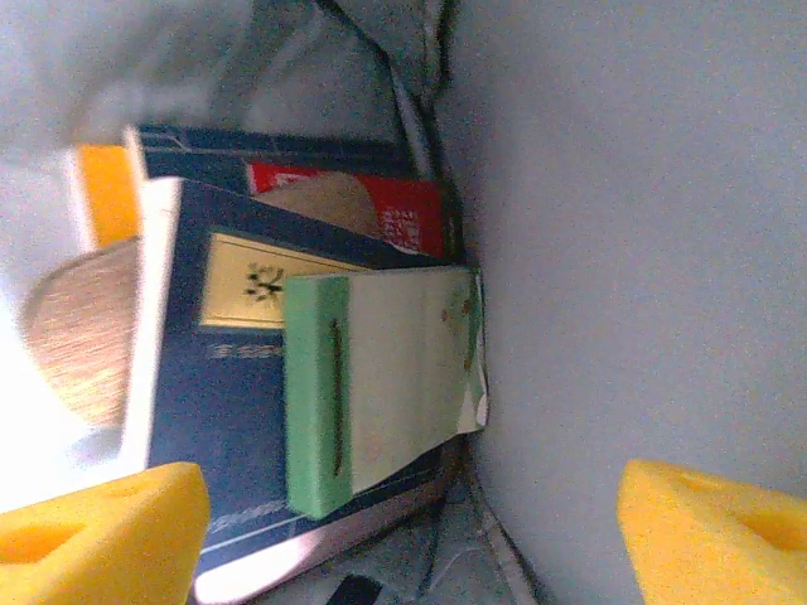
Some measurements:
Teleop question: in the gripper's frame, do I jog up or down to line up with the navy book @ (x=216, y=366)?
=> Down
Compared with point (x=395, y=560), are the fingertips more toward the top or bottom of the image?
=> Top
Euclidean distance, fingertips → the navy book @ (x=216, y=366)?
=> 3.8 inches
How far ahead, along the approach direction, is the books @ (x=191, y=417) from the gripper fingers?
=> 2.2 inches
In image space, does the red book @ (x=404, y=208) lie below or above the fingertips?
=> Above
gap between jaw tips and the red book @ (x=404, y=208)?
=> 8.0 inches
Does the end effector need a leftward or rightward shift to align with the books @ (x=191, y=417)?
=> Left
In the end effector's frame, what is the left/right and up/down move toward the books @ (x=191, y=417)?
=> Left: 2.8 inches; down: 1.3 inches
